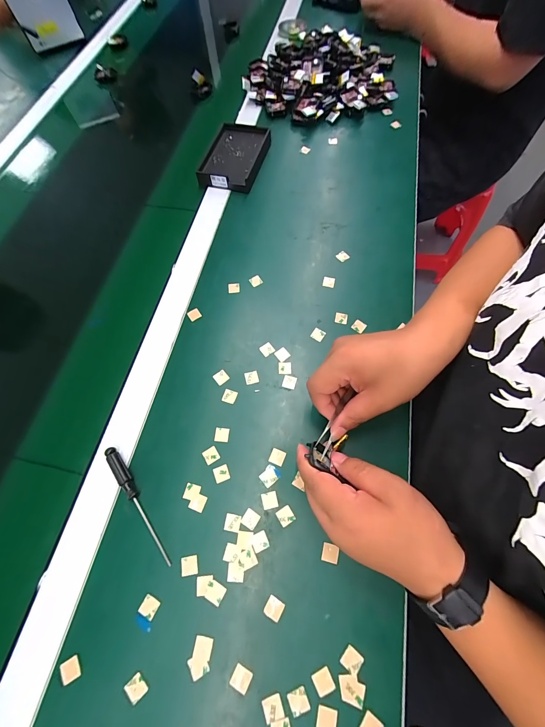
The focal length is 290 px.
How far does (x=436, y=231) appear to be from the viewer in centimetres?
135.7

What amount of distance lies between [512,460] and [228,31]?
3.542ft

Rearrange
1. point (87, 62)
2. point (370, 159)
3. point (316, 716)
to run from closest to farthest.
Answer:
1. point (316, 716)
2. point (370, 159)
3. point (87, 62)

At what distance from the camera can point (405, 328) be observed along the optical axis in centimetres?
28.7

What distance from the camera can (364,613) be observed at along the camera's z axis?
25.9 centimetres

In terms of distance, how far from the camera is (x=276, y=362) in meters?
0.361

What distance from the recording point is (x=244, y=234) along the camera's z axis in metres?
0.444

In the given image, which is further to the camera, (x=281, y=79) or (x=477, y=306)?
(x=281, y=79)

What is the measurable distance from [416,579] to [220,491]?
18.8 cm

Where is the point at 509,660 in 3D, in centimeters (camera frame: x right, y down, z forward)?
(16.3, 20.5, 19.9)

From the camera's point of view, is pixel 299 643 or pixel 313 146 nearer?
pixel 299 643

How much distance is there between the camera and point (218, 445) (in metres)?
0.323

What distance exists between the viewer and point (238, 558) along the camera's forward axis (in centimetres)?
28.2

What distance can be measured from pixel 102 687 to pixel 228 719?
0.366ft

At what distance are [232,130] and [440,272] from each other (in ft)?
3.376

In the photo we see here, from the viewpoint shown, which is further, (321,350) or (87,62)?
(87,62)

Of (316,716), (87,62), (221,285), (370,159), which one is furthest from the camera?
(87,62)

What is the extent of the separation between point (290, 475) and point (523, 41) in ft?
2.924

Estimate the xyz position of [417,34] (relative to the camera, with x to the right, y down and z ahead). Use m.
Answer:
(0.333, -0.754, 0.662)

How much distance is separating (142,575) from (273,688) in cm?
14.8

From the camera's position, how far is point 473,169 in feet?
2.448

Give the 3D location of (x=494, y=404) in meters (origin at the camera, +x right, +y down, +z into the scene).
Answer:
(0.183, 0.034, 0.238)

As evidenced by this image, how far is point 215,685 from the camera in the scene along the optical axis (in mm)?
245
